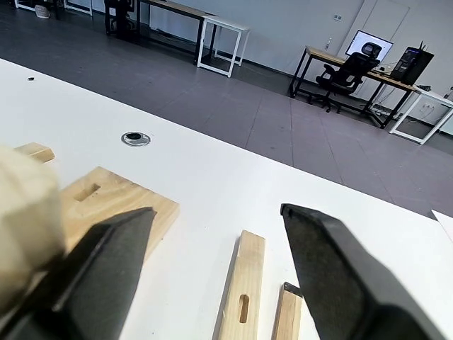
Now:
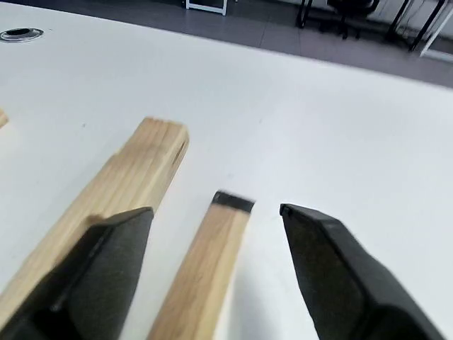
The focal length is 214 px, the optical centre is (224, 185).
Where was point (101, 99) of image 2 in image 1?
[209, 205]
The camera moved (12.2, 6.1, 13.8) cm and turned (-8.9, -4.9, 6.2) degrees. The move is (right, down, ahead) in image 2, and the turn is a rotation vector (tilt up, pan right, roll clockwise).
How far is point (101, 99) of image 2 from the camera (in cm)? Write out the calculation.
Match in image 1: (209, 205)
Lens distortion: small
Corrected for the turn = (209, 205) rotated by (8.9, 4.9, -6.2) degrees = (228, 172)
Disparity in x = 228 - 101 = 127 px
Pixels from centre = 228 - 224 = 4 px
Depth = (focal length * move right - pixels from centre * move ahead) / disparity = (214 * 12.2 - 4 * 13.8) / 127 = (2610.8 - 55.2) / 127 = 2555.6 / 127 = 20.1 cm
